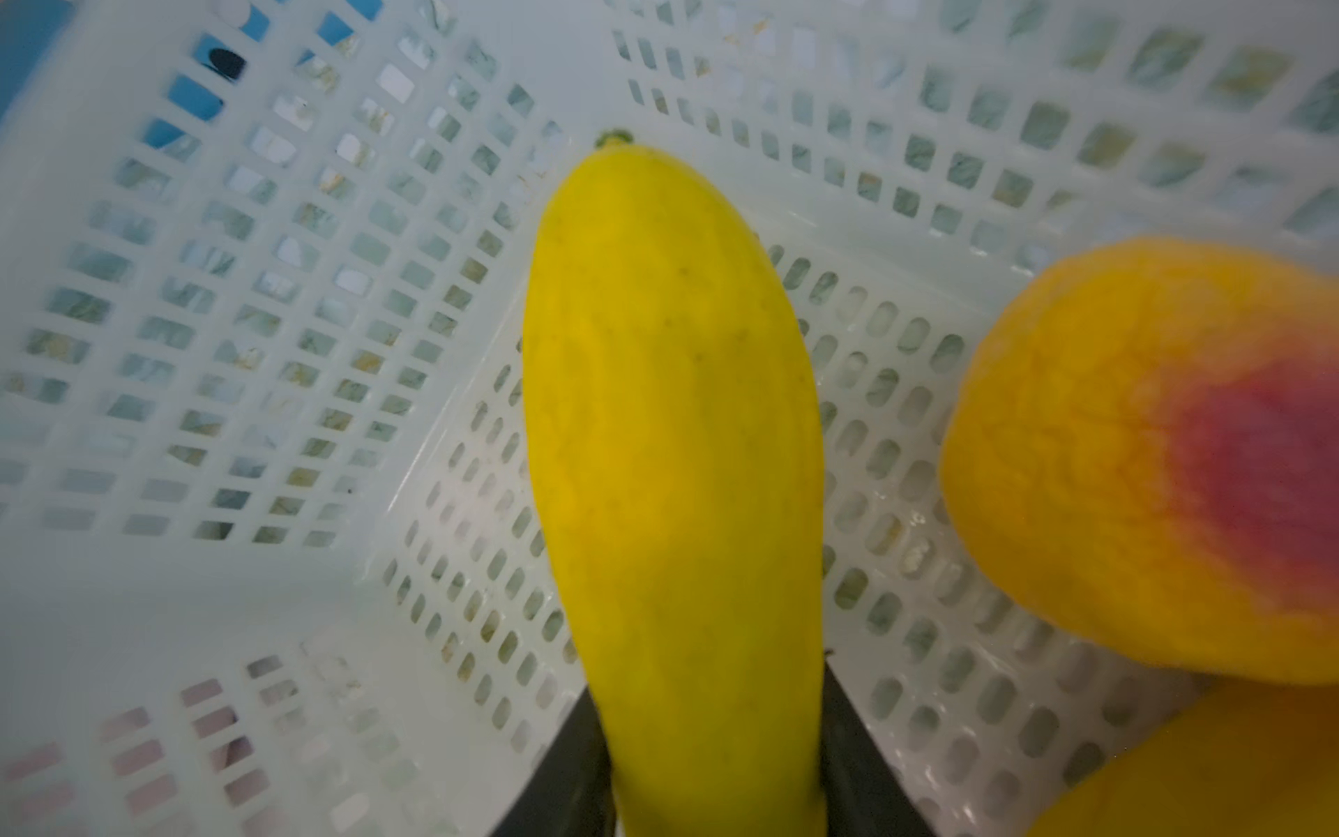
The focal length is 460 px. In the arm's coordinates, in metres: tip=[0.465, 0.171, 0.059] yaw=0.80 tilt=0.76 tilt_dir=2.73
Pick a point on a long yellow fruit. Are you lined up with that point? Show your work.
Long yellow fruit: at (674, 434)
Going straight down, the gripper lands at: (700, 672)
Offset right in the image ≈ 0.010 m (as if seen from straight overhead; perspective puts the point's pixel left of the landing spot)
Offset up in the image ≈ 0.038 m
Image right, in the arm's axes = (cos(yaw), sin(yaw)) = (cos(0.80), sin(0.80)) = (0.697, 0.717)
Image up, in the arm's axes = (-sin(yaw), cos(yaw)) = (-0.717, 0.697)
Move = offset right × image right + offset up × image up = 0.010 × (0.697, 0.717) + 0.038 × (-0.717, 0.697) = (-0.020, 0.034) m
Goal = tip + move = (0.465, 0.171) + (-0.020, 0.034) = (0.445, 0.205) m
Distance to move = √((-0.020)² + 0.034²) = 0.039 m
Lined up (within 0.02 m)? 0.039 ≥ 0.02, so no
